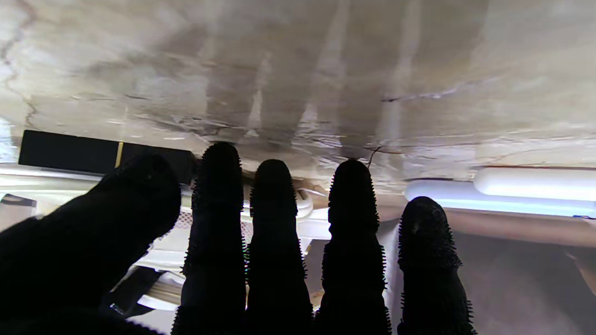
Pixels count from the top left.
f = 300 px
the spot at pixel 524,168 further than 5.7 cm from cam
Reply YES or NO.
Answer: YES.
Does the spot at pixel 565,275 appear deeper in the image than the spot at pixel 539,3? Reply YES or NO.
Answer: YES.
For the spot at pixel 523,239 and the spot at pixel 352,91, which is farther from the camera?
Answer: The spot at pixel 523,239.
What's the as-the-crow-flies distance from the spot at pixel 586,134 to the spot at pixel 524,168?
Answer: Approx. 4.5 cm.
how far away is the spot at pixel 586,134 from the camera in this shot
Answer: Approx. 7.9 cm.
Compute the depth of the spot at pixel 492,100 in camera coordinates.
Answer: Approx. 6.4 cm.
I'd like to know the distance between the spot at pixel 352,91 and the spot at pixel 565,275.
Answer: Approx. 49.7 cm.
